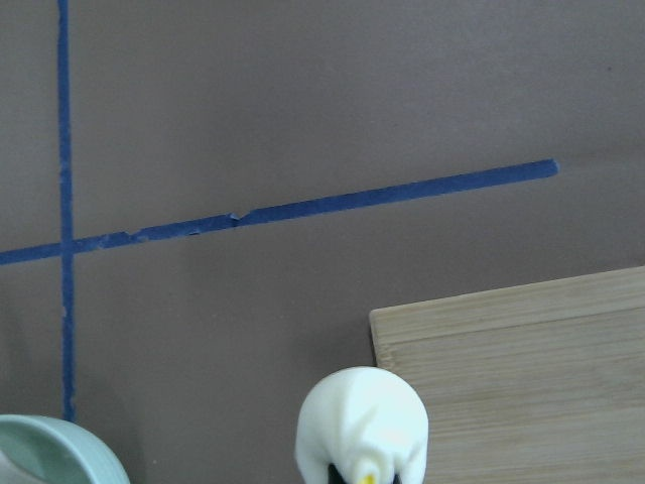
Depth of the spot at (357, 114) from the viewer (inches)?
around 12.5 in
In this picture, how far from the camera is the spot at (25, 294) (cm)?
around 36.7 cm
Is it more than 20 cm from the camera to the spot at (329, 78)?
yes
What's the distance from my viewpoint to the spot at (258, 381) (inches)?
around 12.1 in
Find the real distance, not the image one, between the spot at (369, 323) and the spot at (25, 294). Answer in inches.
around 10.8 in
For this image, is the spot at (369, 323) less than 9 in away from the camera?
no
